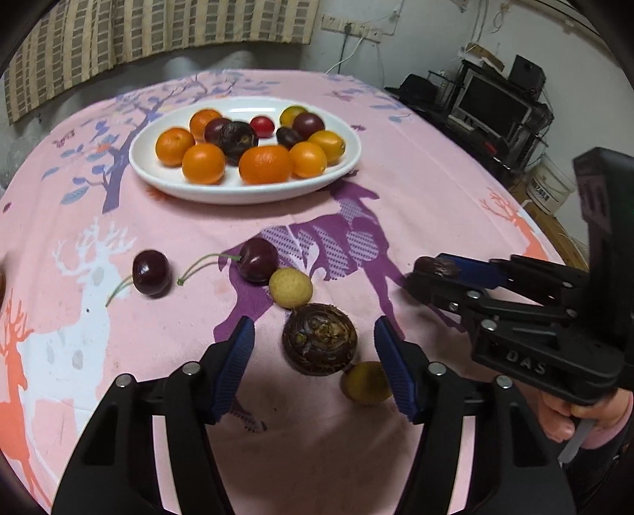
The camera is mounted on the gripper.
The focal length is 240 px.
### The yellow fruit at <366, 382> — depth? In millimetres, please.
It's roughly 111 millimetres from the lens.

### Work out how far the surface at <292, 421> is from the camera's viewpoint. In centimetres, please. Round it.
Maybe 11 centimetres.

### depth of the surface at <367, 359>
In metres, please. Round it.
About 0.14 metres.

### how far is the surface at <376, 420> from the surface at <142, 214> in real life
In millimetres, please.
Best guess: 231 millimetres.

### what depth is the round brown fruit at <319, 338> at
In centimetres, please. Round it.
Around 12 centimetres.

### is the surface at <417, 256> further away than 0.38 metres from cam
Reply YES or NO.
NO.

